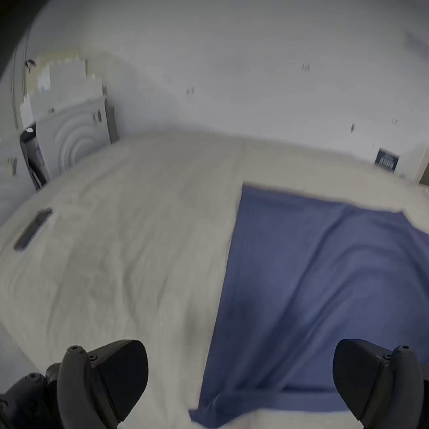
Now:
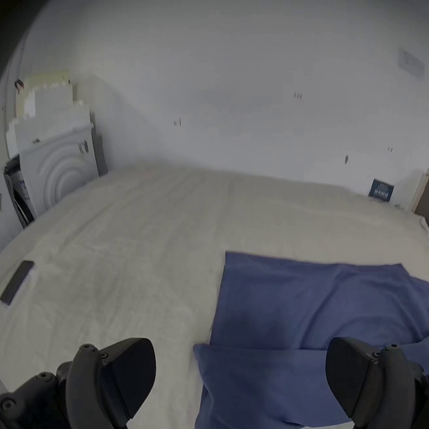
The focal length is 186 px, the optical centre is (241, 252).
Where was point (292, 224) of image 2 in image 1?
[301, 172]
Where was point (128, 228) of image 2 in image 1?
[148, 173]
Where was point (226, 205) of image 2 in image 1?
[239, 157]
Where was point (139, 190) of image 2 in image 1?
[155, 147]
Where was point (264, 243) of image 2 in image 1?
[276, 182]
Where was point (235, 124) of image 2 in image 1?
[246, 91]
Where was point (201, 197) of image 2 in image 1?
[215, 151]
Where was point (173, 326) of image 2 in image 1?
[195, 237]
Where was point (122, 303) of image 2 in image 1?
[145, 224]
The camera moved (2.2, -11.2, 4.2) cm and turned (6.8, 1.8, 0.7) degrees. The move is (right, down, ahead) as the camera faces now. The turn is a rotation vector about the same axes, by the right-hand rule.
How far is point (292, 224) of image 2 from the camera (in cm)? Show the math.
In image 1: (301, 172)
Lens distortion: too large to triangulate
Estimated depth: about 56.1 cm
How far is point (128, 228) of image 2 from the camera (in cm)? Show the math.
In image 1: (148, 173)
Lens distortion: too large to triangulate
Estimated depth: about 47.0 cm
